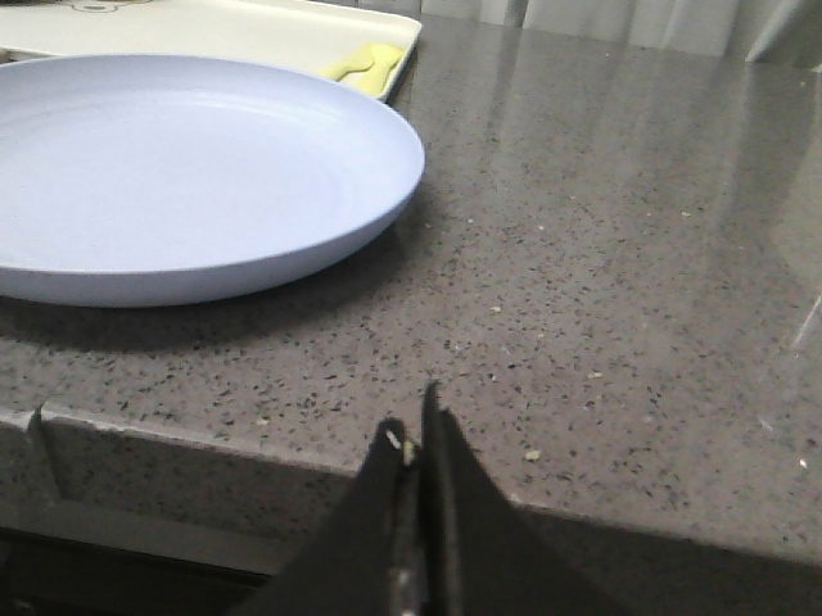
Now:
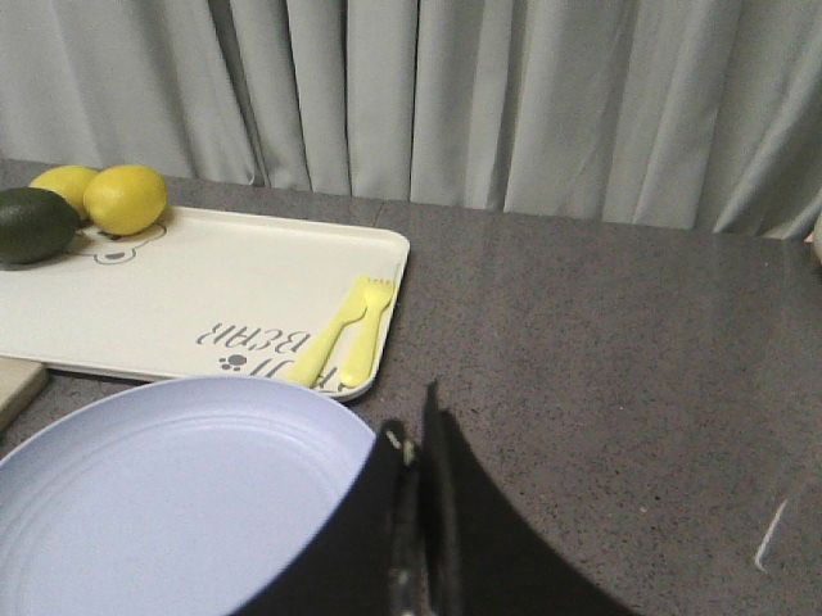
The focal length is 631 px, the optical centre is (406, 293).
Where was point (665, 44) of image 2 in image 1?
out of view
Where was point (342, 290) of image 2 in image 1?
[346, 53]
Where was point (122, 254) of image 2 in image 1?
[103, 8]
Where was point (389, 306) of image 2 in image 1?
[398, 65]
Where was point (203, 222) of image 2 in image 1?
[194, 1]
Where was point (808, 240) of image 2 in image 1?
out of view
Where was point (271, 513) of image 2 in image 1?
[264, 178]
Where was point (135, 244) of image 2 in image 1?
[117, 4]
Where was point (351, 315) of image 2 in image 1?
[357, 64]
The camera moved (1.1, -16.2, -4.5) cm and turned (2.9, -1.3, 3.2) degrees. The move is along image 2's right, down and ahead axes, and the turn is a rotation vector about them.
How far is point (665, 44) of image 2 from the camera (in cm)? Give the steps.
In image 1: out of view, so can't triangulate
Depth by eye: about 63.0 cm
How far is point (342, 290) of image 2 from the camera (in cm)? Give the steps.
In image 1: (346, 53)
Lens distortion: small
Without the rotation = (346, 53) rotated by (-2.9, 1.3, -3.2) degrees = (349, 93)
Disparity in y = 93 - 290 = -197 px
Pixels from centre = 93 - 293 = -200 px
Depth = (focal length * move down - pixels from centre * move ahead) / disparity = (631 * (-16.2) - (-200) * (-4.5)) / (-197) = (-10222.2 - 900) / (-197) = -11122.2 / (-197) = 56.5 cm
